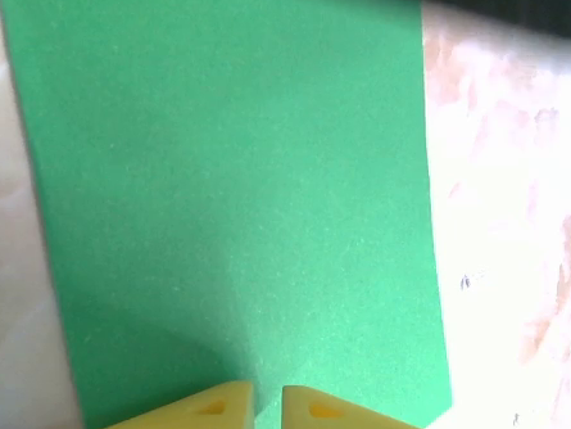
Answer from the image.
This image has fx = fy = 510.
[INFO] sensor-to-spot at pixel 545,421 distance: 0.206 m
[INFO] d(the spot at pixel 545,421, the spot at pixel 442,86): 0.153 m
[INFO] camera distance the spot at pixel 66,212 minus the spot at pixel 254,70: -0.021 m
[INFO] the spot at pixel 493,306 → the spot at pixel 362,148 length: 0.084 m
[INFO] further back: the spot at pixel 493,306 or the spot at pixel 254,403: The spot at pixel 493,306
